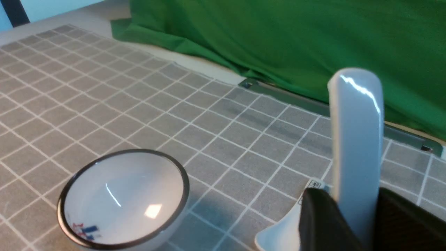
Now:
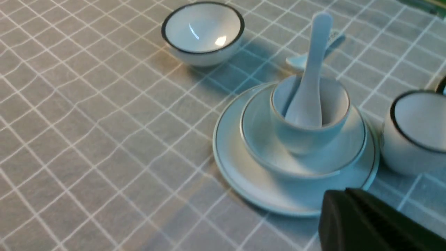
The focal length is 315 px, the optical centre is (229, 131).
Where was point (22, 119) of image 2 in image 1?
out of view
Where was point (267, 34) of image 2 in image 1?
[223, 185]
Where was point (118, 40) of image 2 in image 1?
[5, 204]
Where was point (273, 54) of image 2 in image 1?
[234, 220]
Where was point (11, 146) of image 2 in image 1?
out of view
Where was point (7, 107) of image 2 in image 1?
out of view
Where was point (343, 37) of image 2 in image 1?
[326, 188]
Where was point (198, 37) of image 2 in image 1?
[119, 204]
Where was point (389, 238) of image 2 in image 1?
on the gripper
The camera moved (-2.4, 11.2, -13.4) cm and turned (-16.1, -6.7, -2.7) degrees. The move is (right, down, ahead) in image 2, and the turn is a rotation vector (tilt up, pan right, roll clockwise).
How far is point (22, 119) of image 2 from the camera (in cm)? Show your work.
Same point in image 1: out of view, so can't triangulate
Depth ~ 42.6 cm
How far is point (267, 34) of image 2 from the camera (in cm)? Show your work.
Same point in image 1: (223, 185)
Lens distortion: small
Without the rotation = (223, 185) rotated by (16.1, 6.7, 2.7) degrees = (260, 96)
Shift in y = 96 - 34 = 62 px
Pixels from centre = 96 - 131 = -35 px
Depth = (focal length * move down - pixels from centre * move ahead) / shift = (315 * 11.2 - (-35) * (-13.4)) / 62 = (3528 - 469) / 62 = 3059 / 62 = 49.3 cm
